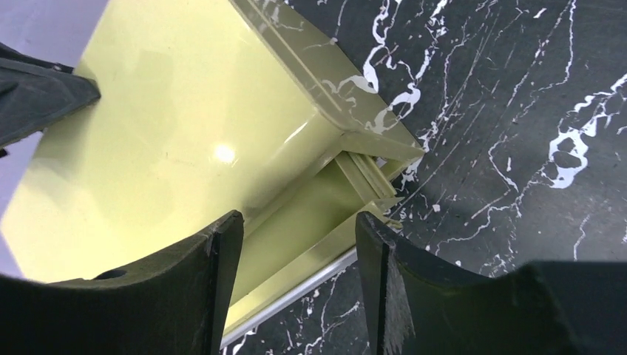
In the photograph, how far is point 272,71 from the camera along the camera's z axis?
0.135 meters

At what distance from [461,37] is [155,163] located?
25.3 centimetres

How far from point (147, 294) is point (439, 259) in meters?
0.072

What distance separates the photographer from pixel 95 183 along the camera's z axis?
19.7cm

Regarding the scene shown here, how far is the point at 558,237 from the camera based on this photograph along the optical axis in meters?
0.231

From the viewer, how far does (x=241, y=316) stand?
8.05 inches

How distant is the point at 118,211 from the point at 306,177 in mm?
121

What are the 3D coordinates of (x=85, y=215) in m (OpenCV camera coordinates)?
(-0.149, 0.023, 0.207)

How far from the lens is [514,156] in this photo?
0.805ft

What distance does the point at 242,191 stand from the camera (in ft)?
0.499

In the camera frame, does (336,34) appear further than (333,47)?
Yes

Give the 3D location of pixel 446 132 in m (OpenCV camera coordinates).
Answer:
(0.112, -0.041, 0.271)

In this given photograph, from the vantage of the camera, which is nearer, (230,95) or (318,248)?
(230,95)

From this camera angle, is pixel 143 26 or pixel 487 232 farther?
pixel 487 232

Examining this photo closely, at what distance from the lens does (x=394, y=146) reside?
0.698ft

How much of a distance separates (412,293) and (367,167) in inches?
5.11

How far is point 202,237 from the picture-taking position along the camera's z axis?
107mm

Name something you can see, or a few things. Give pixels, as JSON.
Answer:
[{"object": "slightly pulled-out drawer", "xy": [325, 222]}]
